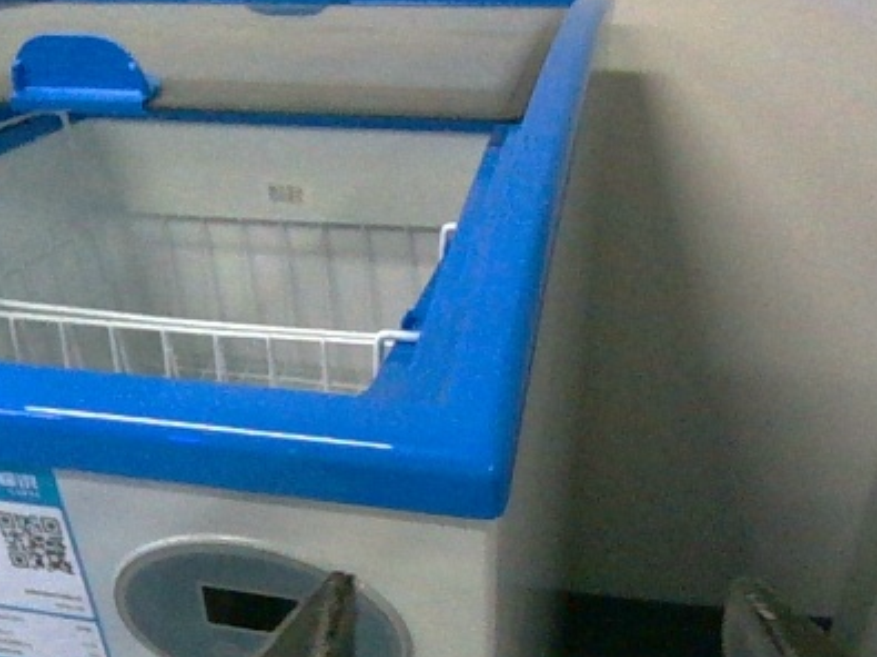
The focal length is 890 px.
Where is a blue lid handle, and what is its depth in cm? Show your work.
Location: (65, 72)
Opposite edges: (83, 111), (87, 35)
Span in the image = sqrt((87 - 83)^2 + (111 - 35)^2) = 76 px
True span: about 4.1 cm
Depth = focal length * true span / span in the image = 890 * 4.1 / 76 = 48.0 cm
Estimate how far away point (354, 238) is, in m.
0.867
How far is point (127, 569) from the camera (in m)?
0.323
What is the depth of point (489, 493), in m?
0.271
